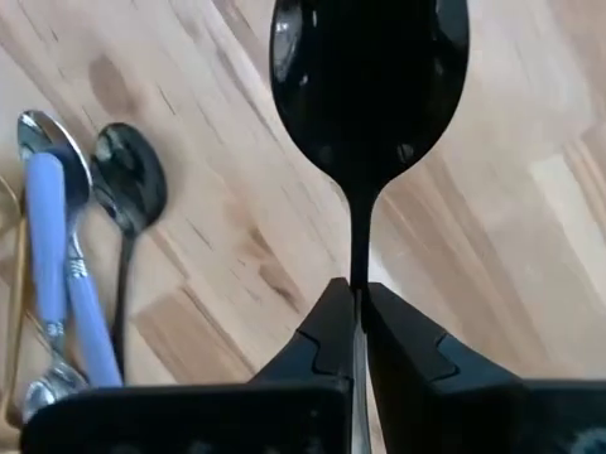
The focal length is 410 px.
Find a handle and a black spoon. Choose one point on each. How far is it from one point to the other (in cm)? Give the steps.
Handle: pixel (44, 168), depth: about 20.2 cm
Black spoon: pixel (125, 164), depth: about 20.5 cm
Offset across the image: about 3.9 cm
Depth offset = 20.5 - 20.2 = 0.3 cm
Distance = sqrt(offset across the image^2 + depth offset^2) = sqrt(3.9^2 + 0.3^2) = 3.9 cm
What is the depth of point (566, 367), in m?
0.223
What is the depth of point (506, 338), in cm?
22.1
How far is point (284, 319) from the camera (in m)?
0.223
